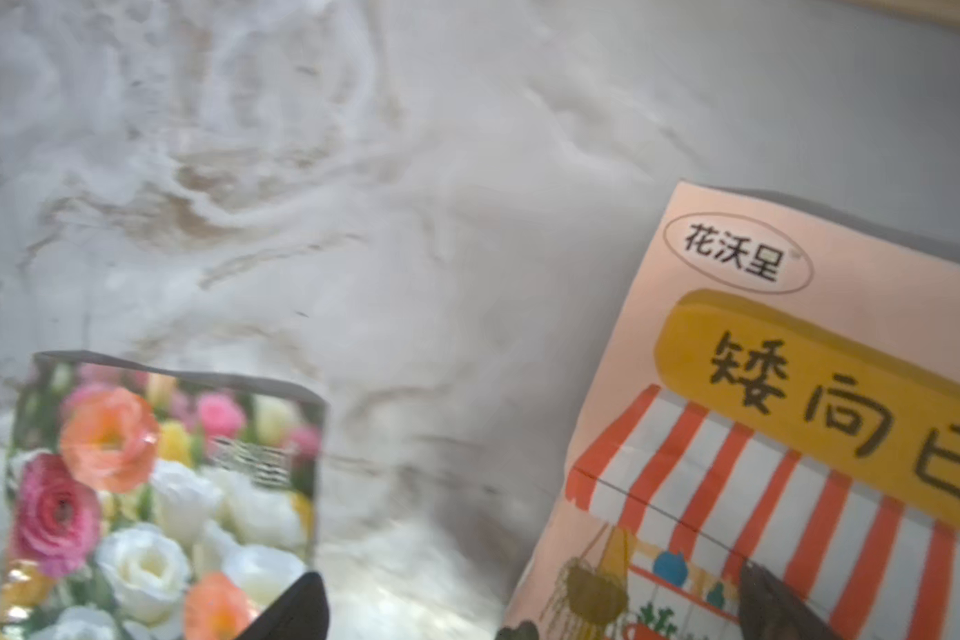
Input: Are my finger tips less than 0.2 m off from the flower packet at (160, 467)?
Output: Yes
